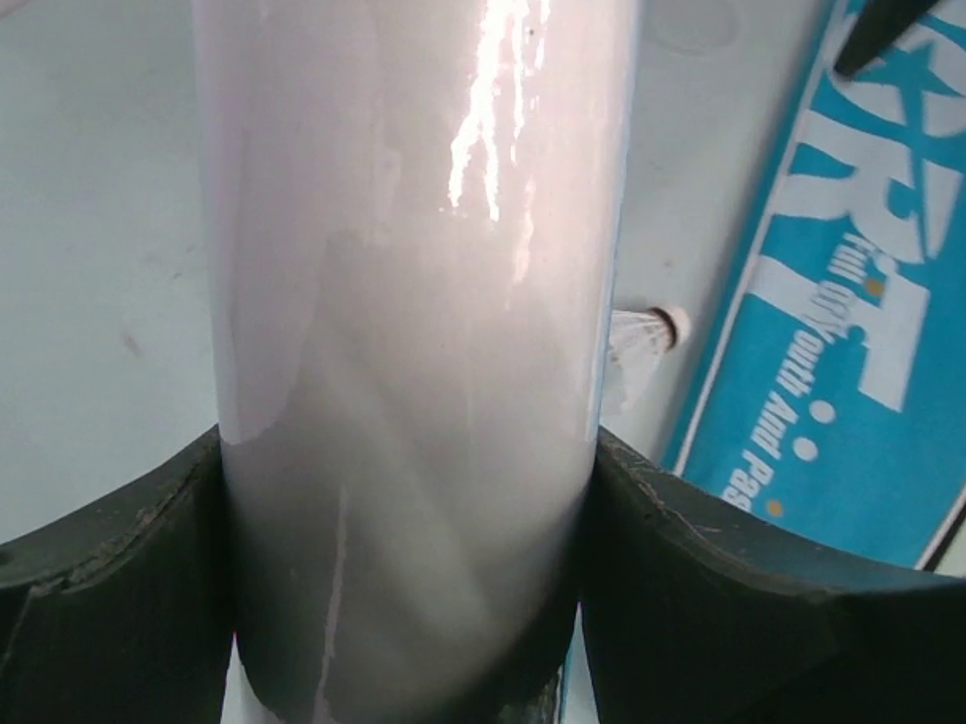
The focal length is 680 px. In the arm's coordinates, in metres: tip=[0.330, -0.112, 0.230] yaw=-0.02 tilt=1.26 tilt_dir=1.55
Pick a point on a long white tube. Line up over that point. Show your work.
Long white tube: pixel (416, 84)
Spot straight below the gripper: (410, 426)
Gap right in the image: about 0.003 m
Gap up in the image: about 0.016 m
Image right, in the arm's axes = (cos(yaw), sin(yaw)) = (cos(-0.02), sin(-0.02)) = (1.000, -0.020)
Image up, in the arm's axes = (-sin(yaw), cos(yaw)) = (0.020, 1.000)
Move = gap right * image right + gap up * image up = 0.003 * (1.000, -0.020) + 0.016 * (0.020, 1.000) = (0.003, 0.016) m
Goal = tip + move = (0.330, -0.112) + (0.003, 0.016) = (0.333, -0.096) m
Length of the move = sqrt(0.003^2 + 0.016^2) = 0.016 m
Already lined up (within 0.02 m)? 0.016 < 0.02, so yes
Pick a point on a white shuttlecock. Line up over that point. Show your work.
White shuttlecock: pixel (649, 331)
Spot straight below the gripper: (410, 426)
Gap right in the image: about 0.124 m
Gap up in the image: about 0.102 m
Image right, in the arm's axes = (cos(yaw), sin(yaw)) = (cos(-0.02), sin(-0.02)) = (1.000, -0.020)
Image up, in the arm's axes = (-sin(yaw), cos(yaw)) = (0.020, 1.000)
Move = gap right * image right + gap up * image up = 0.124 * (1.000, -0.020) + 0.102 * (0.020, 1.000) = (0.126, 0.100) m
Goal = tip + move = (0.330, -0.112) + (0.126, 0.100) = (0.456, -0.012) m
Length of the move = sqrt(0.126^2 + 0.100^2) = 0.161 m
Already lined up (within 0.02 m)? 0.161 >= 0.02, so no
